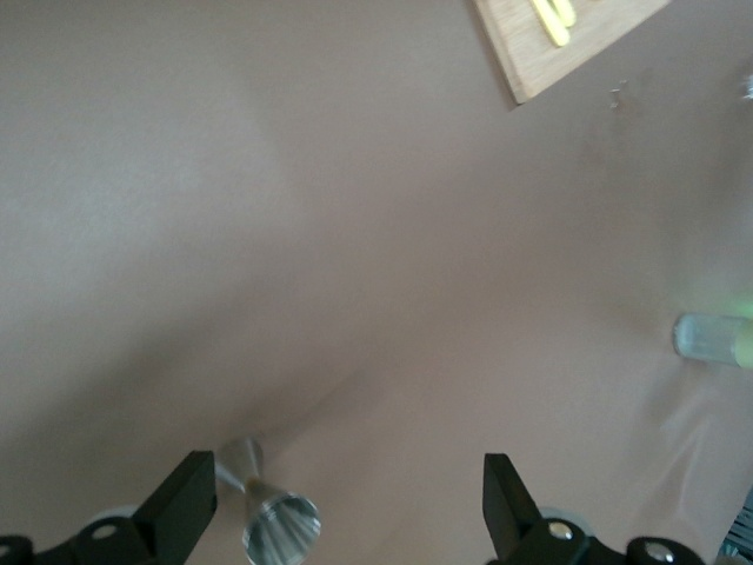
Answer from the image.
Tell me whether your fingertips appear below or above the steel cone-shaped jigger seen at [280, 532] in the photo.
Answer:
above
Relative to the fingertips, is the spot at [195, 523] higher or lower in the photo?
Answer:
lower
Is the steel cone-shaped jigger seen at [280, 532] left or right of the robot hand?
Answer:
left
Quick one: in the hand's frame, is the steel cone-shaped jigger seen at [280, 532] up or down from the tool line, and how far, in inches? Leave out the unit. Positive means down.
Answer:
4.2
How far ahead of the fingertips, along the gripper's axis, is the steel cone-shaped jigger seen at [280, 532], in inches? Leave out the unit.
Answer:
4.7
